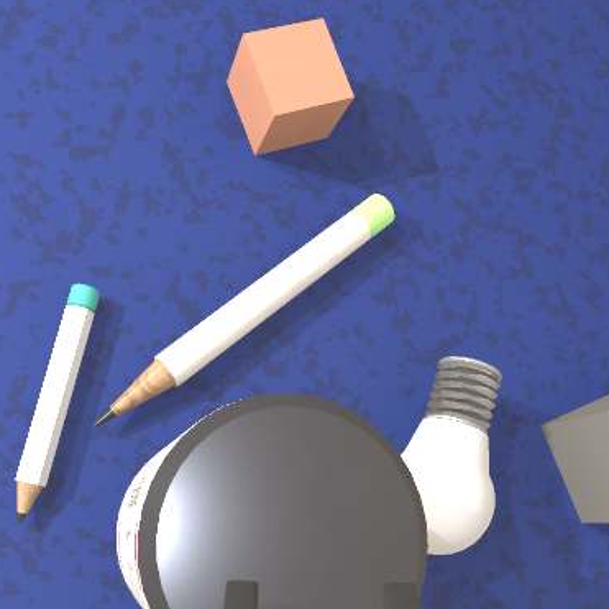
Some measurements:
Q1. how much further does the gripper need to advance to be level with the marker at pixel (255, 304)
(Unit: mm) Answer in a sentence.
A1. The approach depth from the fingertips to the marker at pixel (255, 304) is about 141 mm.

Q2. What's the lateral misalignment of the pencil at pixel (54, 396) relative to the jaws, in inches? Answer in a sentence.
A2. The off-center distance of the pencil at pixel (54, 396) from the gripper centerline is 3.5 in left.

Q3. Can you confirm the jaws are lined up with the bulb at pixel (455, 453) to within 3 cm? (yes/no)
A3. No

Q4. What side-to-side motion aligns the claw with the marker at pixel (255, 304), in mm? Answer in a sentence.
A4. Measured left/right from the fingertips, the marker at pixel (255, 304) sits 19 mm left.

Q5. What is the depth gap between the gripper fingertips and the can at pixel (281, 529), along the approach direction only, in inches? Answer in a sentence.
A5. Counting only the direction the gripper points, the can at pixel (281, 529) is ahead of the jaw tips by 0.6 in.

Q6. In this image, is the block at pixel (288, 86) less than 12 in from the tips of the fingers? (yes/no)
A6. Yes

